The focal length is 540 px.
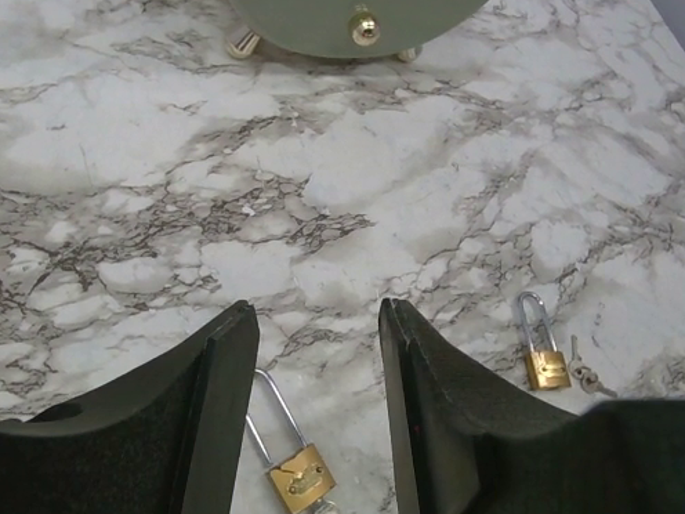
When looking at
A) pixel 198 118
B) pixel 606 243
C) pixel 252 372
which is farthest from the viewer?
pixel 606 243

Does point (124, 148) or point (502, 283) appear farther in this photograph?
point (502, 283)

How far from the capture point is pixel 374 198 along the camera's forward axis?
15.83 inches

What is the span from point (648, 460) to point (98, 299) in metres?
0.310

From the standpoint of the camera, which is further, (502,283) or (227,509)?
(502,283)

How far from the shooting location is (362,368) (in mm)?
342

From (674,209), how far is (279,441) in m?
0.464

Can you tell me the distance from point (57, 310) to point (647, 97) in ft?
2.079

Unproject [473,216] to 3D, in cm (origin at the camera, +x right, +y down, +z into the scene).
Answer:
(10.4, -3.3, 43.1)

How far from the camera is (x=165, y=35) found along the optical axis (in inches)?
15.48

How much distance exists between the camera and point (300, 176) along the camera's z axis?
386 mm

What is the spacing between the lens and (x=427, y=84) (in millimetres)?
479

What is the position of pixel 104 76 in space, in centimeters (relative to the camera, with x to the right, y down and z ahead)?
(-16.1, -12.2, 36.0)

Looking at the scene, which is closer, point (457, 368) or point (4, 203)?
point (457, 368)

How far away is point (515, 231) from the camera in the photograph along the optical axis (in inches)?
17.43

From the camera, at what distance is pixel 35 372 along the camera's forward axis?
0.275 metres

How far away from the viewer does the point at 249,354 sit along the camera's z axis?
134 mm

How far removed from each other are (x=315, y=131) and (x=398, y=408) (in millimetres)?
324

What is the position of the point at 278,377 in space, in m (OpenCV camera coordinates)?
(-0.038, 0.071, 0.320)

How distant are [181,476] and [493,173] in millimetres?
424

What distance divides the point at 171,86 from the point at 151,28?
2.14 inches

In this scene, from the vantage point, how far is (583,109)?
0.553 metres

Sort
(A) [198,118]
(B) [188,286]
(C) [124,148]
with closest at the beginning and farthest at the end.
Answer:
(B) [188,286] → (C) [124,148] → (A) [198,118]
